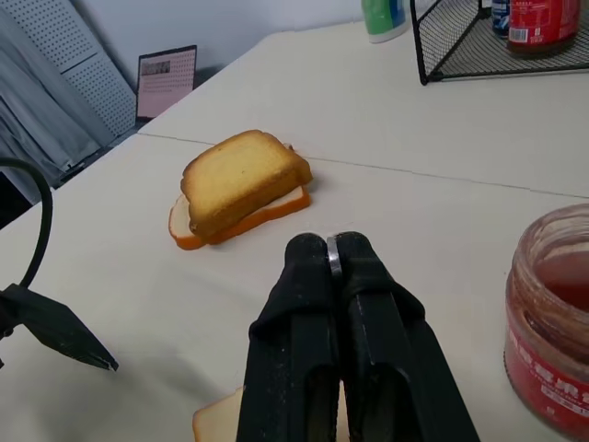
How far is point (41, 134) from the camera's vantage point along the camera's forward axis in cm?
130.2

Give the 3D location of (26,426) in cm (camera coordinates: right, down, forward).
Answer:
(-18.2, 13.9, 24.6)

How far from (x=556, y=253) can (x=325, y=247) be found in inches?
3.67

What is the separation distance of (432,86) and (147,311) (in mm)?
360

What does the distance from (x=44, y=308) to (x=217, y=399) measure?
0.343 feet

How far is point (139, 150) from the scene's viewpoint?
590 mm

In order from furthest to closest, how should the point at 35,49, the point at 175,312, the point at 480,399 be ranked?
the point at 35,49
the point at 175,312
the point at 480,399

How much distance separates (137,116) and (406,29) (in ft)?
3.333

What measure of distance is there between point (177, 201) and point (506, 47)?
15.44 inches

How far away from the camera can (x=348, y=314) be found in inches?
2.72

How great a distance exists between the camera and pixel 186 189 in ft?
1.161

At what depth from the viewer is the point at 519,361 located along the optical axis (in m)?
0.146

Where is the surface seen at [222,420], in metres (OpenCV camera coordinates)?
(-0.037, 0.103, 0.188)

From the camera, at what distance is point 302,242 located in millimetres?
88

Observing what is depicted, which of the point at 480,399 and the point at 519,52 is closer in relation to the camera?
the point at 480,399

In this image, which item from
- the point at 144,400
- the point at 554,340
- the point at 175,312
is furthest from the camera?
the point at 175,312

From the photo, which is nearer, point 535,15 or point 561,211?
point 561,211

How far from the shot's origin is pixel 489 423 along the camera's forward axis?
161 millimetres

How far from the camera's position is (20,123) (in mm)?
1264

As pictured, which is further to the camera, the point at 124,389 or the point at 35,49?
the point at 35,49

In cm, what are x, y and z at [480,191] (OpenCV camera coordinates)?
(13.3, -2.2, 25.8)

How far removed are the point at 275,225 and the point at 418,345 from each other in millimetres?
254

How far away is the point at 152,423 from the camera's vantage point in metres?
0.214
